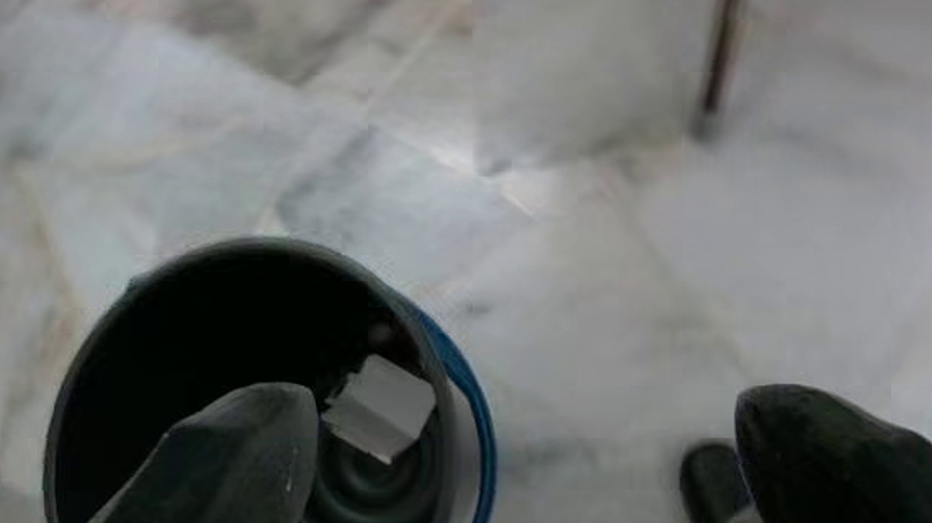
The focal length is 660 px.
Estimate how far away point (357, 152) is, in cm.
78.0
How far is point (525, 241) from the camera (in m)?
0.723
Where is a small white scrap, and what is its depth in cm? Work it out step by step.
Pixel: (381, 407)
Endpoints: (343, 388), (421, 431)
Size in pixels = √((421 − 343)² + (431 − 388)²) = 89 px
True size ≈ 9.5 cm
Depth = focal length × true size ÷ size in pixels = 660 × 9.5 ÷ 89 = 70.4 cm
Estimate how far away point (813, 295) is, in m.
0.662
